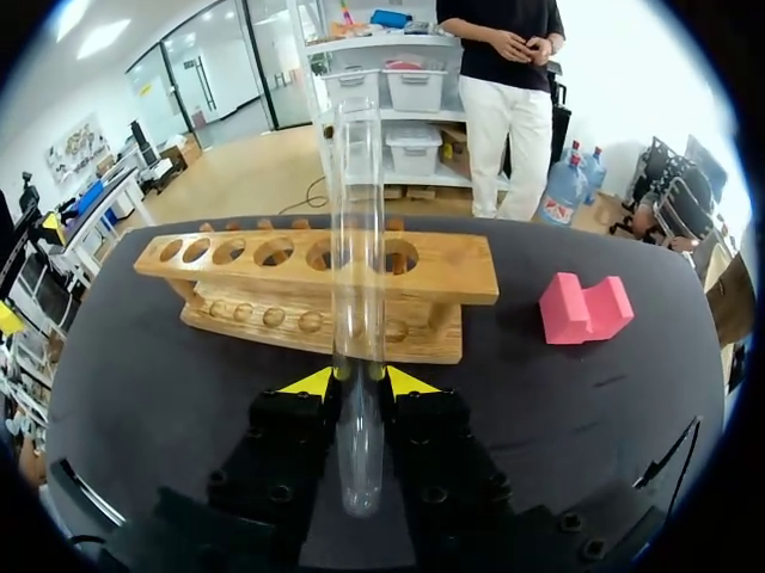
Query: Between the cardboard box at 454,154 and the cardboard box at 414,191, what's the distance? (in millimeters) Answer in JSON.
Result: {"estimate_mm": 343}
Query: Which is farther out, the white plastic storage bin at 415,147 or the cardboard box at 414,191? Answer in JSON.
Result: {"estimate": "cardboard box"}
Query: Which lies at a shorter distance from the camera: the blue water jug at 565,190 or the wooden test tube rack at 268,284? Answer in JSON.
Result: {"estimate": "wooden test tube rack"}
